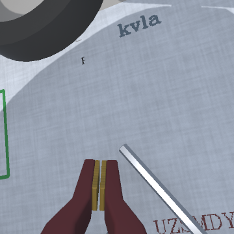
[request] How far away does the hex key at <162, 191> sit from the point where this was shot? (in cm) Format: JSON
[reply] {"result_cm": 11.0}
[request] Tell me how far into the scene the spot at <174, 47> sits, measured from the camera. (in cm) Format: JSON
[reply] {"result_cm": 12.5}
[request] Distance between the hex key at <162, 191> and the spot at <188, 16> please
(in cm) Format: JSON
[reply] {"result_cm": 9.3}
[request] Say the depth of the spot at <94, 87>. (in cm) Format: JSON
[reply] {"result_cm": 13.7}
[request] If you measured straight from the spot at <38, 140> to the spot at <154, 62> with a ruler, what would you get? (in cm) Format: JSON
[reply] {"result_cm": 8.4}
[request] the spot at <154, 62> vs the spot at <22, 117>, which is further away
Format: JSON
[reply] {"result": "spot at <22, 117>"}
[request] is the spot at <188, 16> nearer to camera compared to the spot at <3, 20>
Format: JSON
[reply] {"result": true}
